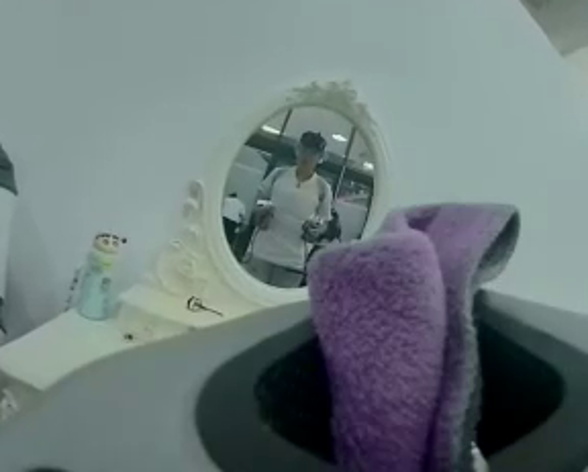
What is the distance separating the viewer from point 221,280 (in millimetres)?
935

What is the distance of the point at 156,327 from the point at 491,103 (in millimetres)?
1405

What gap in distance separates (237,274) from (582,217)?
1619 mm

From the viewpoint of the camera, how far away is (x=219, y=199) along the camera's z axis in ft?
3.014

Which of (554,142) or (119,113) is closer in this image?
(119,113)

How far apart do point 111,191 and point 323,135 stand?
0.657 metres

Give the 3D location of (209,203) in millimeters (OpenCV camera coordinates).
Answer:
(-241, -86, 910)

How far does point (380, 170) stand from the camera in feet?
3.119

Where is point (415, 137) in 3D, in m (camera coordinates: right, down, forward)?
(0.413, -0.331, 0.970)

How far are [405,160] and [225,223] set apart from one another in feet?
2.005

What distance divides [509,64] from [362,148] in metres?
0.871

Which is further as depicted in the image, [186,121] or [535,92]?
[535,92]

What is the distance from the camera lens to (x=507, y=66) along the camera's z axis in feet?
3.313

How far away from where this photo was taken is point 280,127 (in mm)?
948

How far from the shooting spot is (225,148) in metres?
0.903

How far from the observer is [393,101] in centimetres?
94.8

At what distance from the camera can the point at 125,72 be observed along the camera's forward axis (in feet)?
2.752

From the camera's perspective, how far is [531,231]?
1.091 m

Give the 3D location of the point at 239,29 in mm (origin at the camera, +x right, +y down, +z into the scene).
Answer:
(-210, -632, 863)

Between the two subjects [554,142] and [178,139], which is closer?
[178,139]

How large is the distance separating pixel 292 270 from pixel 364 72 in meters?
0.702
